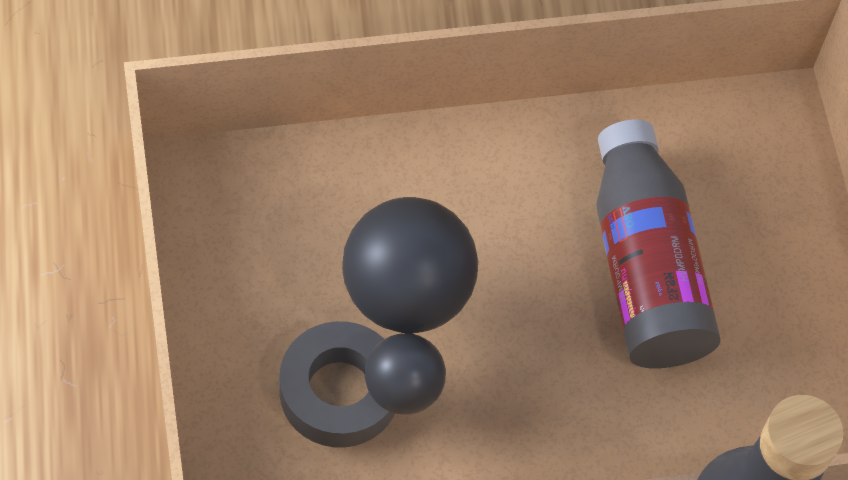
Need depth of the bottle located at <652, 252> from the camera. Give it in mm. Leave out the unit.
1116
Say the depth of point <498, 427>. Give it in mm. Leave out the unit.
1118
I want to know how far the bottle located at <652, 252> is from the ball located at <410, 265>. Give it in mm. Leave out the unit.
136
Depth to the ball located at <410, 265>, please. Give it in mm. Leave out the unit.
1056
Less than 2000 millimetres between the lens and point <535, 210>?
Yes.
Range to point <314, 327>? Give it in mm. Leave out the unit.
1116
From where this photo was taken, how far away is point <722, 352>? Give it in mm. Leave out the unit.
1144
